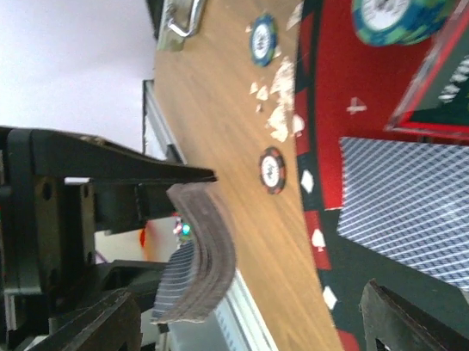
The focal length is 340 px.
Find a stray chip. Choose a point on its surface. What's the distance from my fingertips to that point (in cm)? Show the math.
Where the fingertips would meet: pixel (251, 305), depth ≈ 9.6 cm
Stray chip: pixel (272, 163), depth ≈ 28.3 cm
Forward = object depth − fingertip depth = 28.3 − 9.6 = 18.7 cm
Right of the fingertips ≈ 1.8 cm
Down from the fingertips ≈ -5.5 cm
Straight-line distance = √(forward² + right² + down²) = √(18.7² + 1.8² + (-5.5)²) = 19.6 cm
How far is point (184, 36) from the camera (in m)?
0.410
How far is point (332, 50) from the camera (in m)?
0.202
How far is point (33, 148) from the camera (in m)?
0.136
